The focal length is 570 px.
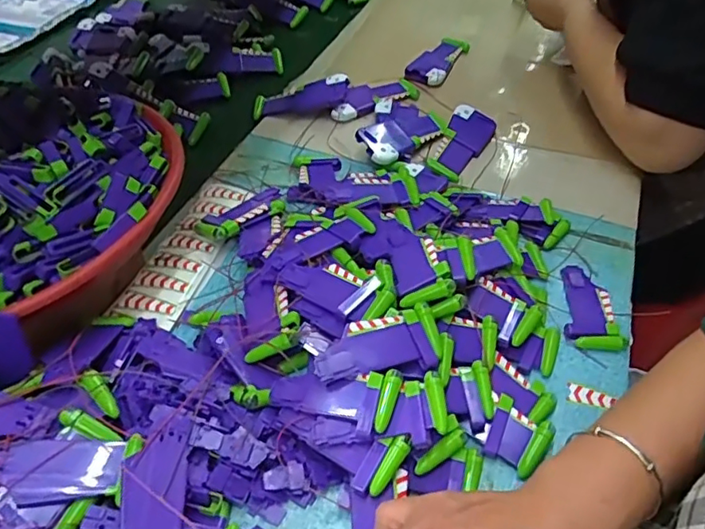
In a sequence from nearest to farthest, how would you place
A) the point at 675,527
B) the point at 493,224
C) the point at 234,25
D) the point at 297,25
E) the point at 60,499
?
1. the point at 675,527
2. the point at 60,499
3. the point at 493,224
4. the point at 234,25
5. the point at 297,25

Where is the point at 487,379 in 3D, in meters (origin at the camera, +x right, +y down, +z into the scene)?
(0.101, 0.086, 0.417)

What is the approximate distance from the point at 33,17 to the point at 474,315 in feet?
2.79

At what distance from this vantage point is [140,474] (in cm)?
35.6

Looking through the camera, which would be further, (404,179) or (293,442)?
(404,179)

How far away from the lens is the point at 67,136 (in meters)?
0.50

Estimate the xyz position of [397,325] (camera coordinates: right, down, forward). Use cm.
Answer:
(3.3, 4.4, 40.9)

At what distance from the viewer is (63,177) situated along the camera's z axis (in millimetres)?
465

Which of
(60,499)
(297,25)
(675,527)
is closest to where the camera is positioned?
(675,527)

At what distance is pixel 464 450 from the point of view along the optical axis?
15.43 inches

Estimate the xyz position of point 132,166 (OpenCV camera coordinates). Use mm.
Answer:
(-182, -82, 484)

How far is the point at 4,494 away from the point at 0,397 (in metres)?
0.06

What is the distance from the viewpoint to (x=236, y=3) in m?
0.92

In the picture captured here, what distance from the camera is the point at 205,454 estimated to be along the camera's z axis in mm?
377

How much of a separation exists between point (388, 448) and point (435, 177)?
0.32 m

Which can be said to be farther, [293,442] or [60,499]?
[293,442]

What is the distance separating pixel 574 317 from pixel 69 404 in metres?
0.39

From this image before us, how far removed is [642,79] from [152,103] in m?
0.55

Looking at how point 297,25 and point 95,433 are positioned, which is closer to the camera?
point 95,433

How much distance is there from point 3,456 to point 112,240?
0.15 m

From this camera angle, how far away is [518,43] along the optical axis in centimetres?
84.0

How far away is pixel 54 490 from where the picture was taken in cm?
34.3

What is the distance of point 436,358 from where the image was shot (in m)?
0.40
